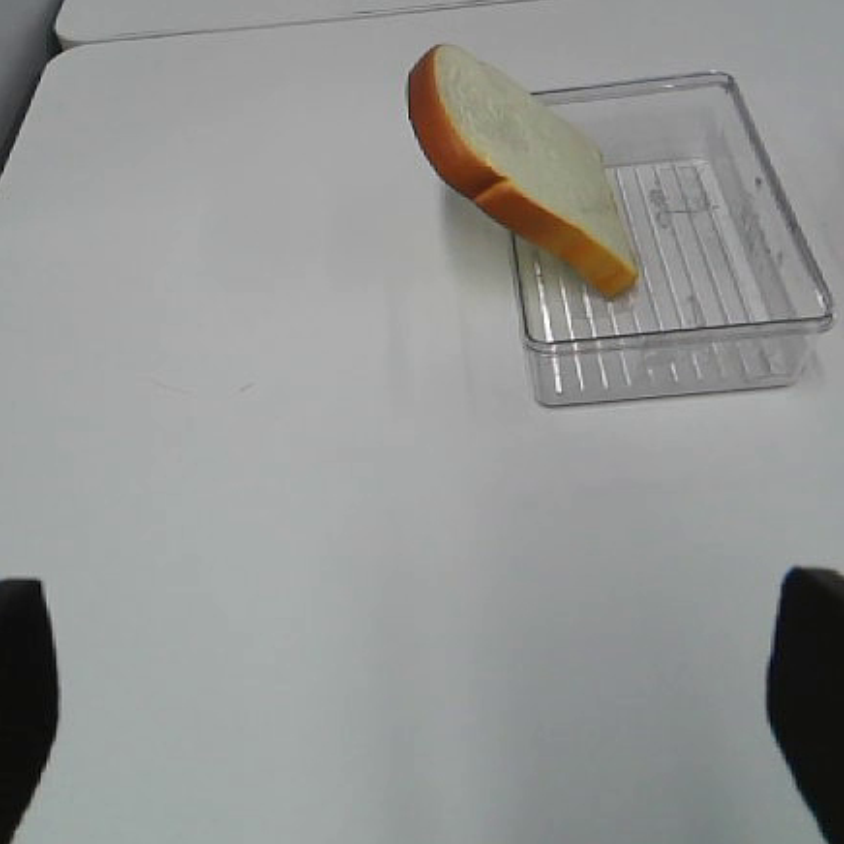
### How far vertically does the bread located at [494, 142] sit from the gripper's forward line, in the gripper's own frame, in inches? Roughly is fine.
1 up

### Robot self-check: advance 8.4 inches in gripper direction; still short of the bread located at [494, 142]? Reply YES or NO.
YES.

